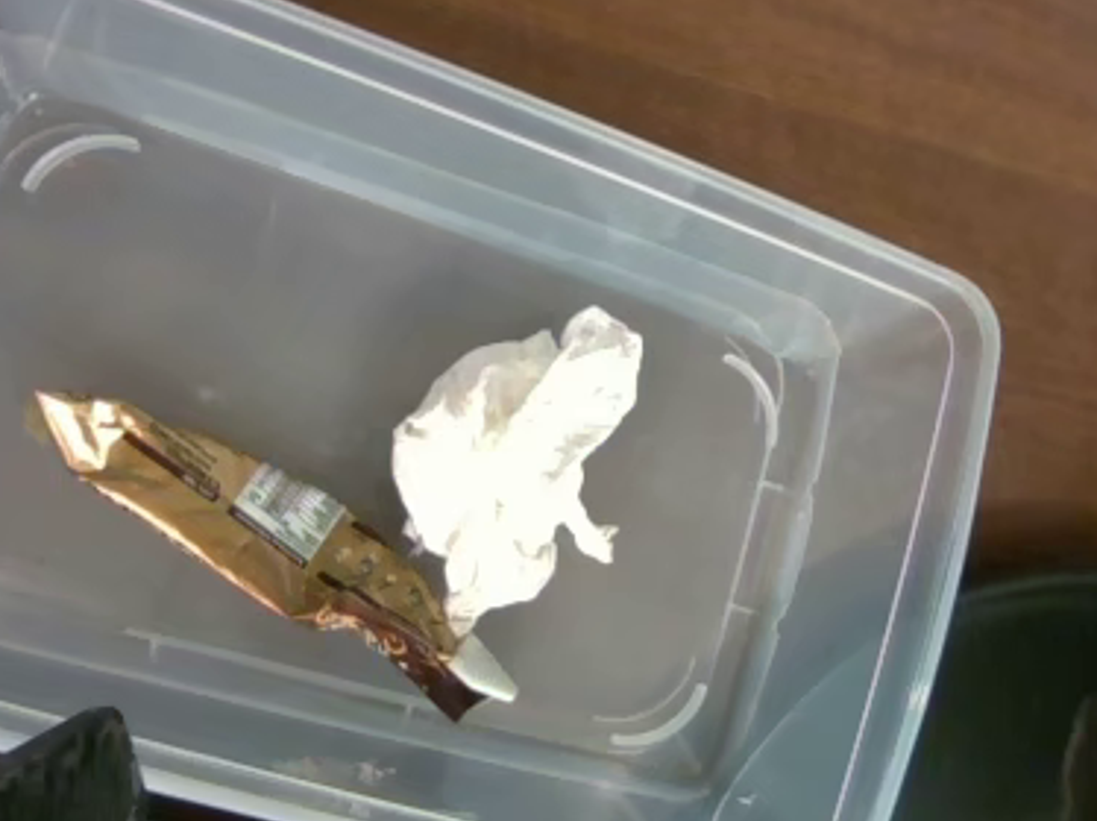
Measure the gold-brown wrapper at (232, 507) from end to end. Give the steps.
Physical span ≈ 14.1 cm
Edges: (61, 393), (454, 655)
Span in pixels = √((454 - 61)² + (655 - 393)²) = 472 px
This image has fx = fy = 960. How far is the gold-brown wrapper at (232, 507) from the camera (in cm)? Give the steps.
Distance from the camera = focal length × physical span / span in pixels = 960 × 14.1 / 472 = 28.7 cm
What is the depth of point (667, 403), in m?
0.36
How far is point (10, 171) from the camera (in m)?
0.31
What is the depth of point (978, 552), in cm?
38.2
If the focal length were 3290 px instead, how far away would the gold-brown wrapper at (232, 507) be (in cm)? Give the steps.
Distance from the camera = focal length × physical span / span in pixels = 3290 × 14.1 / 472 = 98.3 cm
